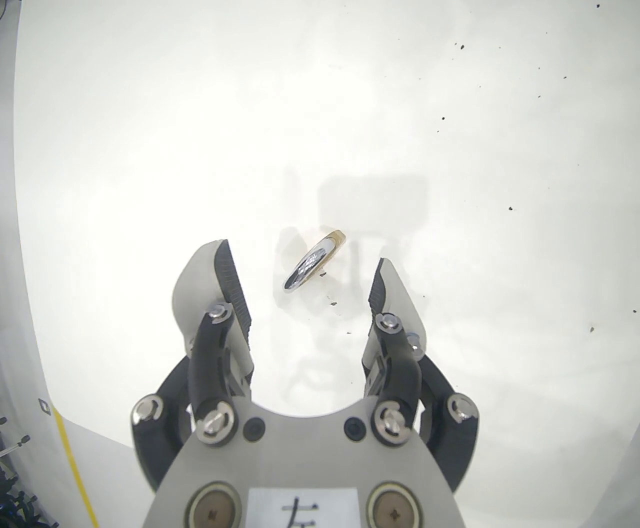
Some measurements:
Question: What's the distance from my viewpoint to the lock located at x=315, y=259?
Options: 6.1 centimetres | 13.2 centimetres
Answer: 13.2 centimetres

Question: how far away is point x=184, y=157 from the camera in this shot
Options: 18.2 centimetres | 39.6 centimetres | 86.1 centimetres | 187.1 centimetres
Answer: 18.2 centimetres

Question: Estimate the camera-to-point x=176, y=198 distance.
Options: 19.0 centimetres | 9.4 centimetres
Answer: 19.0 centimetres

